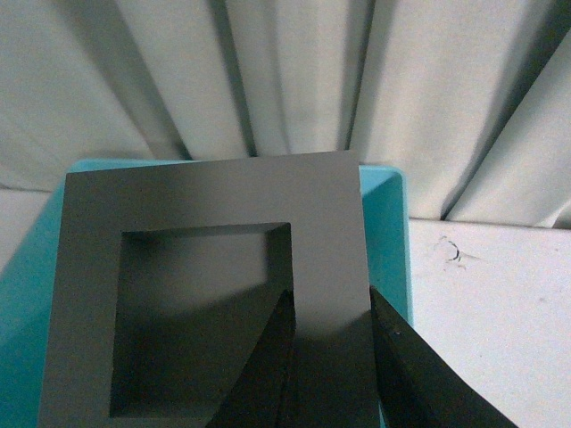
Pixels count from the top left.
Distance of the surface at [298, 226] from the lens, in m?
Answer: Around 0.093 m
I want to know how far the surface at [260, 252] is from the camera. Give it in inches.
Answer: Around 4.3 in
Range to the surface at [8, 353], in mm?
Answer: Around 288 mm
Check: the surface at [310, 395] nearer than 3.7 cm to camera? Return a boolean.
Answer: False
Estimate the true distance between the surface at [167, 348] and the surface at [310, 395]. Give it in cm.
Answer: Around 4.6 cm
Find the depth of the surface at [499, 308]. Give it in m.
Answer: Around 0.329 m
